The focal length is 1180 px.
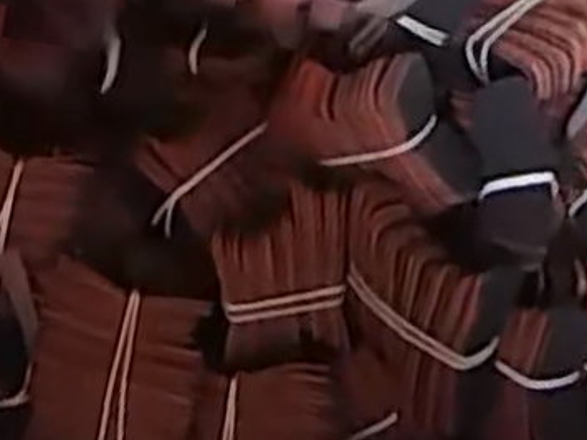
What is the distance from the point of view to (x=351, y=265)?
0.509 m

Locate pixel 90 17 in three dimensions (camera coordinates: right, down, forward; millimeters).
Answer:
(-89, -89, 512)

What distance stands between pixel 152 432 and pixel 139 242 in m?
0.097

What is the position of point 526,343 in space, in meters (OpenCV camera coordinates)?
(0.096, 0.051, 0.495)

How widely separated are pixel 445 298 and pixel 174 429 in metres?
0.125

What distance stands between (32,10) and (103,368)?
0.539 ft

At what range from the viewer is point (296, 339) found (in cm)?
52.6

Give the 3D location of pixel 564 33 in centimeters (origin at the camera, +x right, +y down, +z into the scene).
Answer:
(11.8, -8.1, 52.2)

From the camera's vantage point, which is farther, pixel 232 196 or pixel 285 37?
pixel 285 37

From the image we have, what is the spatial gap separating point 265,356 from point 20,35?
0.183 metres

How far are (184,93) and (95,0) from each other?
81 millimetres

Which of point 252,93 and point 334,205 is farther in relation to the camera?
point 252,93

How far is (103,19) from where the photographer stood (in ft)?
1.691

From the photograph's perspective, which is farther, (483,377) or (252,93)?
(252,93)

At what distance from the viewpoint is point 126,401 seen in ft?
1.617

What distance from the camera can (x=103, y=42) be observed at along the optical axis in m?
0.536

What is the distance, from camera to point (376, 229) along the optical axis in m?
0.486

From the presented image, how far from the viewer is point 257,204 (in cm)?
53.0

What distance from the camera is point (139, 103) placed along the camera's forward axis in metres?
0.565

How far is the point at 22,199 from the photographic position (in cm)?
52.6
